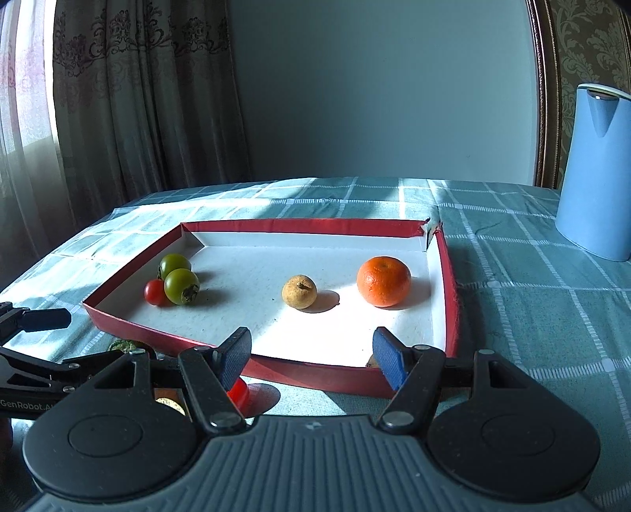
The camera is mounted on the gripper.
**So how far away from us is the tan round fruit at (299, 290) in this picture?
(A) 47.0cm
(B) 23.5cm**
(B)

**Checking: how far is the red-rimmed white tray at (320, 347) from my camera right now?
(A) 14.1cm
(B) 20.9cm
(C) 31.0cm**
(B)

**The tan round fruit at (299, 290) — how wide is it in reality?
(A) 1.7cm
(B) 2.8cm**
(B)

